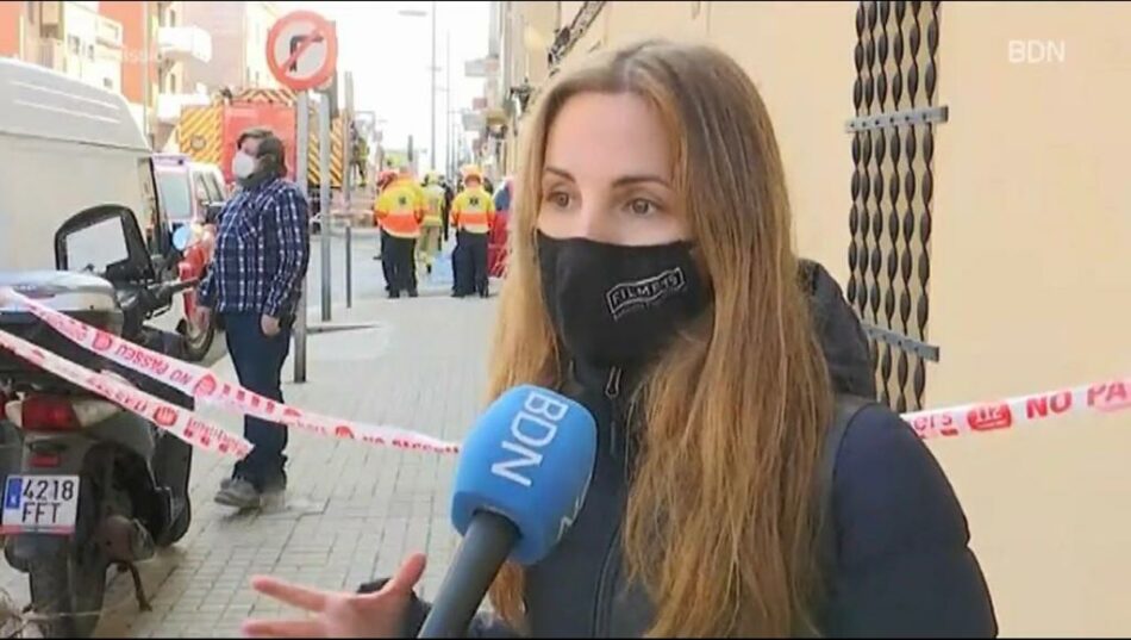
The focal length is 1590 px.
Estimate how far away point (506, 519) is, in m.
1.421
